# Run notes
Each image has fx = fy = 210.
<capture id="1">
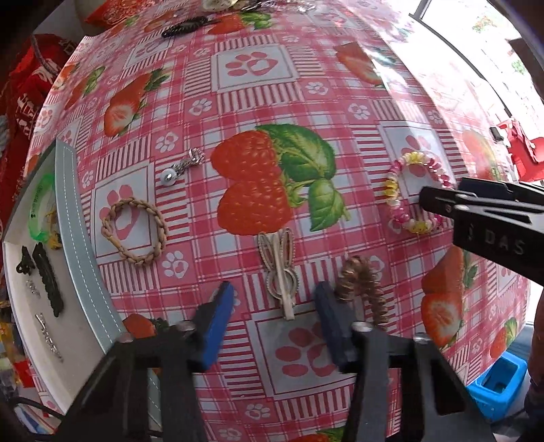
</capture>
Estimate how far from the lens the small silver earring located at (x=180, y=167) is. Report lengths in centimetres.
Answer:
That's 13.4 cm.
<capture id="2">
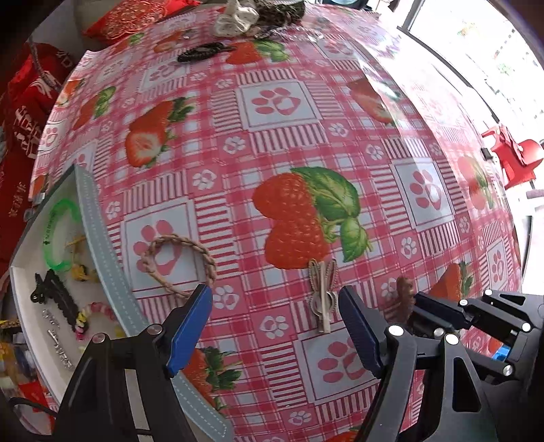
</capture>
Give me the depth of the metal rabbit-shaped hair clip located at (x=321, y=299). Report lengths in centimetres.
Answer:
Approximately 14.5 cm.
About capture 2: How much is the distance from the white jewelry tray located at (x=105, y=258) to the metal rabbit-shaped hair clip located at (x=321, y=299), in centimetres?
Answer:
It comes to 17.1 cm.
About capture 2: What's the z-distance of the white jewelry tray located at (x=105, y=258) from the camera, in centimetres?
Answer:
The camera is 12.4 cm from the white jewelry tray located at (x=105, y=258).
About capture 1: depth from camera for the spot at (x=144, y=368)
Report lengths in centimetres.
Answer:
It's roughly 5.4 cm from the lens.
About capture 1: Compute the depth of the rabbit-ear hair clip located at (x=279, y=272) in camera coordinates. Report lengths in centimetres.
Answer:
Looks like 12.4 cm.
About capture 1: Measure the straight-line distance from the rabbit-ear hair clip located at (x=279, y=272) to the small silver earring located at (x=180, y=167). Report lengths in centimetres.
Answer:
They're about 10.0 cm apart.
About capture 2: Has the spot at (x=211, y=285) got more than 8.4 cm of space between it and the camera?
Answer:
yep
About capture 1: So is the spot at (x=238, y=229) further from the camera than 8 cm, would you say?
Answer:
yep
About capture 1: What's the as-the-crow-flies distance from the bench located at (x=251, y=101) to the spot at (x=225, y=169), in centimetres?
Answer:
I'd say 6.3 cm.
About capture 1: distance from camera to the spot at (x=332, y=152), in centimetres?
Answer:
Around 13.6 cm.
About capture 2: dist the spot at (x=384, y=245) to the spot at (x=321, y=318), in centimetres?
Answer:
roughly 7.7 cm
